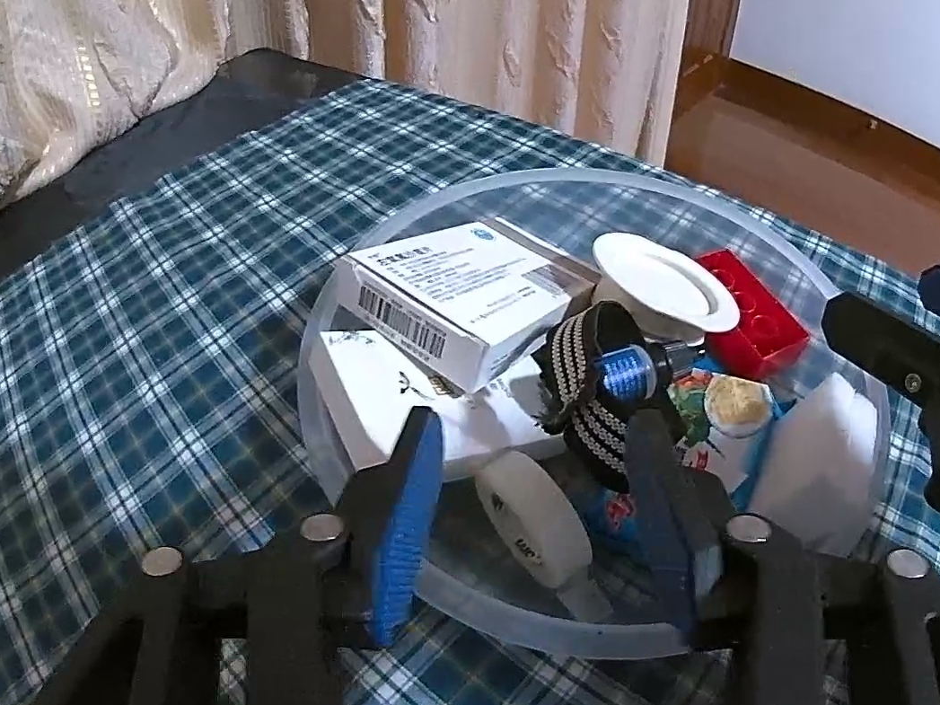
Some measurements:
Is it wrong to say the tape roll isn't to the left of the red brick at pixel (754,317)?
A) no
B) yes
B)

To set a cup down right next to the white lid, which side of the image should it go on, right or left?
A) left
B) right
B)

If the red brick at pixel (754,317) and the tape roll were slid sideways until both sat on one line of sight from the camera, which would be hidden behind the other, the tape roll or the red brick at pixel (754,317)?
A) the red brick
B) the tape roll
A)

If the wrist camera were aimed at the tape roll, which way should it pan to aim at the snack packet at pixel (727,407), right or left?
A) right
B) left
A)

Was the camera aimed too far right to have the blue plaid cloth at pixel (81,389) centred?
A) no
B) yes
B)

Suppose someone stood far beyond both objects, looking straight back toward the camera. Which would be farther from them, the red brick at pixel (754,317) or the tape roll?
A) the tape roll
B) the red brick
A)

